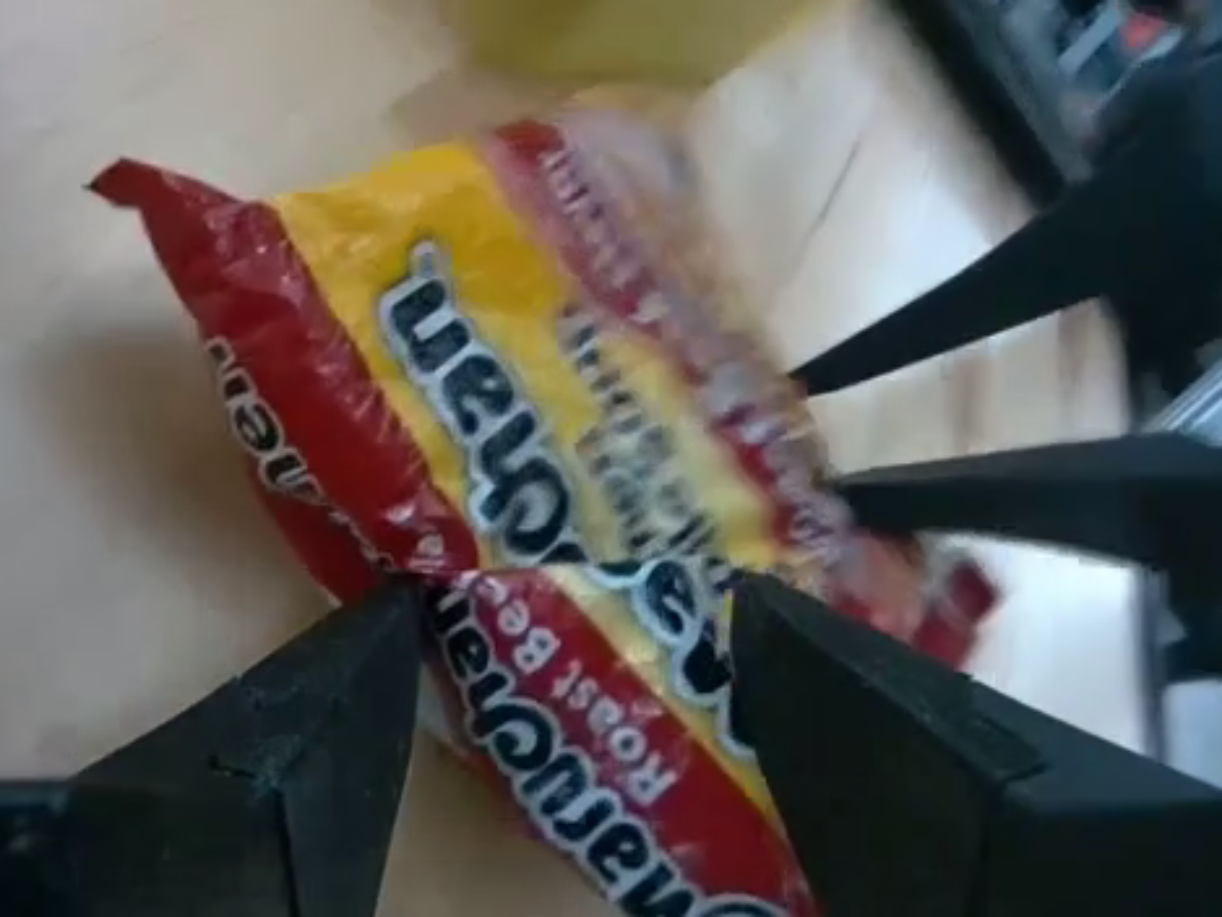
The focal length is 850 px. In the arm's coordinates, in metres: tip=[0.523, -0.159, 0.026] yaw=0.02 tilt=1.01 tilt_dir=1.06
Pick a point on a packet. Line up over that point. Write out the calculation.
Packet: pixel (558, 689)
Spot straight below the gripper: (580, 608)
Error right in the image ≈ -0.003 m
Error up in the image ≈ -0.010 m
Image right, in the arm's axes = (cos(yaw), sin(yaw)) = (cos(0.02), sin(0.02)) = (1.000, 0.020)
Image up, in the arm's axes = (-sin(yaw), cos(yaw)) = (-0.020, 1.000)
Move = error right * image right + error up * image up = -0.003 * (1.000, 0.020) + (-0.010) * (-0.020, 1.000) = (-0.003, -0.010) m
New position = tip + move = (0.523, -0.159) + (-0.003, -0.010) = (0.520, -0.169) m
Length of the move = sqrt((-0.003)^2 + (-0.010)^2) = 0.010 m
Already lined up (within 0.02 m)? 0.010 < 0.02, so yes
